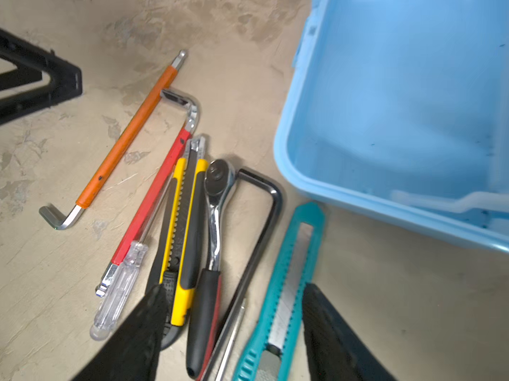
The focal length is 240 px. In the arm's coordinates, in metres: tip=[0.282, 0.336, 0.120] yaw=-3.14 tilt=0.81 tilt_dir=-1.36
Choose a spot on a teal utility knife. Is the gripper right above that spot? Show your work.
Teal utility knife: at (264, 360)
Where the gripper would land: (259, 275)
Error right in the image ≈ 0.003 m
Error up in the image ≈ -0.050 m
Image right, in the arm's axes = (cos(yaw), sin(yaw)) = (cos(-3.14), sin(-3.14)) = (-1.000, -0.002)
Image up, in the arm's axes = (-sin(yaw), cos(yaw)) = (0.002, -1.000)
Move = error right × image right + error up × image up = 0.003 × (-1.000, -0.002) + (-0.050) × (0.002, -1.000) = (-0.003, 0.050) m
New position = tip + move = (0.282, 0.336) + (-0.003, 0.050) = (0.279, 0.386) m
Length of the move = √((-0.003)² + 0.050²) = 0.050 m
Lined up (within 0.02 m)? 0.050 ≥ 0.02, so no
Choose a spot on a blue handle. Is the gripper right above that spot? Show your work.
Blue handle: at (307, 213)
Where the gripper would land: (259, 275)
Error right in the image ≈ 0.040 m
Error up in the image ≈ 0.043 m
Image right, in the arm's axes = (cos(yaw), sin(yaw)) = (cos(-3.14), sin(-3.14)) = (-1.000, -0.002)
Image up, in the arm's axes = (-sin(yaw), cos(yaw)) = (0.002, -1.000)
Move = error right × image right + error up × image up = 0.040 × (-1.000, -0.002) + 0.043 × (0.002, -1.000) = (-0.040, -0.043) m
New position = tip + move = (0.282, 0.336) + (-0.040, -0.043) = (0.242, 0.293) m
Length of the move = √((-0.040)² + (-0.043)²) = 0.059 m
Lined up (within 0.02 m)? 0.059 ≥ 0.02, so no
